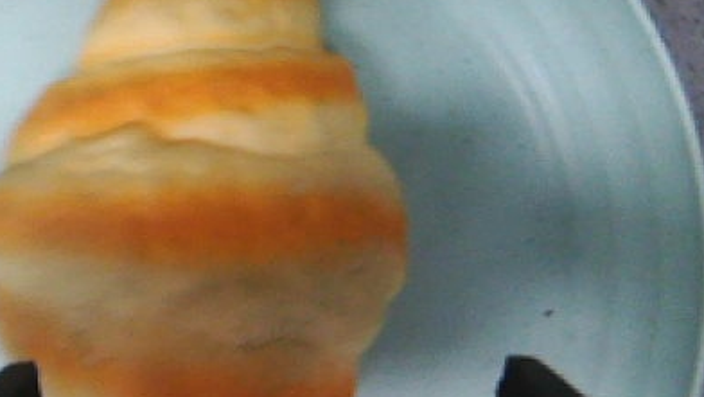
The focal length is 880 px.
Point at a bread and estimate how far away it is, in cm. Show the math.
Location: (191, 225)
Opposite edges: (1, 334), (400, 198)
Size in the image = √((400 - 1)² + (334 - 198)²) = 422 px
True size ≈ 7.8 cm
Distance from the camera = focal length · true size / size in the image = 880 · 7.8 / 422 = 16.3 cm
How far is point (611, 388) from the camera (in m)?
0.199
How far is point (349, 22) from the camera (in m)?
0.202
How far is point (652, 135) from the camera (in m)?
0.194
